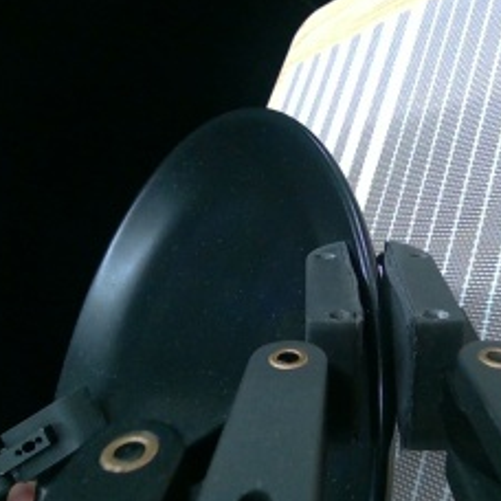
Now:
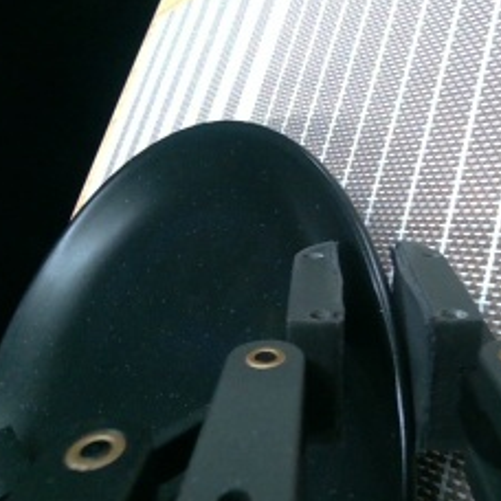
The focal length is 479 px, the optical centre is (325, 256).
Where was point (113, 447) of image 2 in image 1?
on the gripper
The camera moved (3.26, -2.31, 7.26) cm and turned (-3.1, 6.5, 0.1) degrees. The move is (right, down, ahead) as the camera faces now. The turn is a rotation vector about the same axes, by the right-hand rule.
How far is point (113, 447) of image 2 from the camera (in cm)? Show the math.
In image 1: it moves with the camera, so can't triangulate
Depth ≈ 5.8 cm
